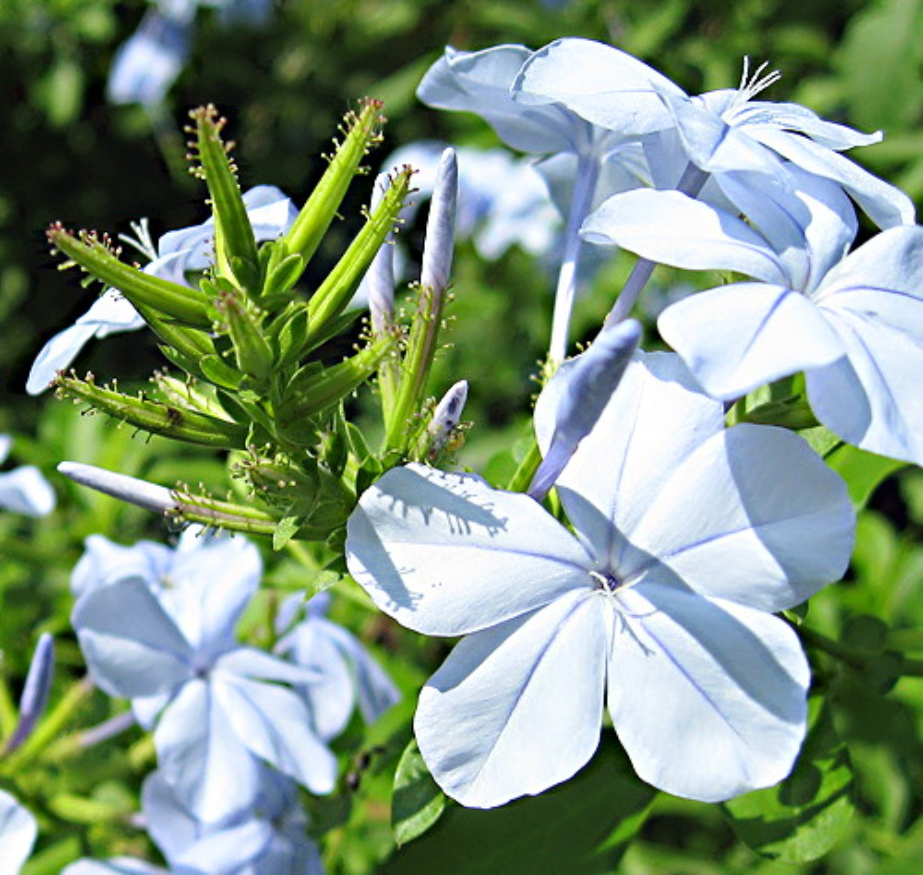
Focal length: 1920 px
Prompt: Say the depth of the green calyx seen at 131,279. (in cm)
Response: 10.6

Prompt: In this picture, how far from the camera is the flower petal seen at 458,551 in cm?
Response: 10.7

Prompt: How far is the sepal seen at 155,414 from me, looking through this camera in cm?
Response: 10.9

Prompt: Can you tell how far the plumbago flower seen at 613,599 is from the camera in cm?
Response: 10.8

Prompt: distance from camera to pixel 733,715 in cm?
Response: 10.4

Prompt: Find the distance between pixel 879,303 and the camera. (in cm)
Response: 10.7

Prompt: Find the depth of pixel 813,198. (in cm)
Response: 11.2

